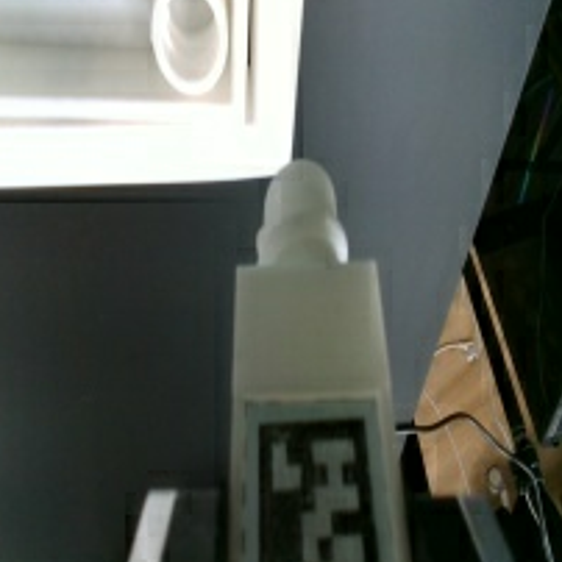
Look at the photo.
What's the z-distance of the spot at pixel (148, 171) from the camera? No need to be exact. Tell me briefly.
I'd say 9 inches.
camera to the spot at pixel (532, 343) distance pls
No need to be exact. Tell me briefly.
Maybe 43 inches.
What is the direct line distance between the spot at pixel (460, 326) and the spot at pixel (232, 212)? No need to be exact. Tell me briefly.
58 inches
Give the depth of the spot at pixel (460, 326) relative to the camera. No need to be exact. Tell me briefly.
Its depth is about 62 inches.
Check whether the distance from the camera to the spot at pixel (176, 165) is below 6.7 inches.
nope
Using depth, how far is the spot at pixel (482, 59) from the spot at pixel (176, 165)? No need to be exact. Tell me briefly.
About 7 inches.
